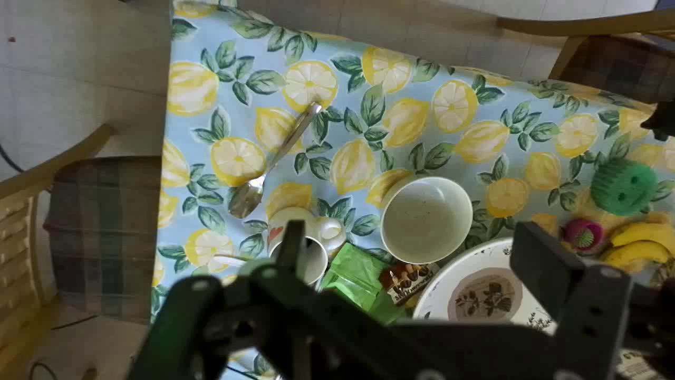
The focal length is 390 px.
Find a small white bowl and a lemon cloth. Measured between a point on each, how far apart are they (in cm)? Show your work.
Small white bowl: at (427, 214), depth ≈ 64.1 cm
Lemon cloth: at (423, 117), depth ≈ 58.9 cm
Offset across the image ≈ 15.2 cm
Depth offset = 64.1 − 58.9 = 5.2 cm
Distance = √(offset across the image² + depth offset²) = √(15.2² + 5.2²) = 16.1 cm
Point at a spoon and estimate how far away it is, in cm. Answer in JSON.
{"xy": [247, 197], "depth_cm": 56.4}
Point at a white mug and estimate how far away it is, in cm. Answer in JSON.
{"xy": [324, 230], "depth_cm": 58.1}
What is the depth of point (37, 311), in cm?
89.7
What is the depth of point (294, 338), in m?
0.096
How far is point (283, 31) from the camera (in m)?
0.513
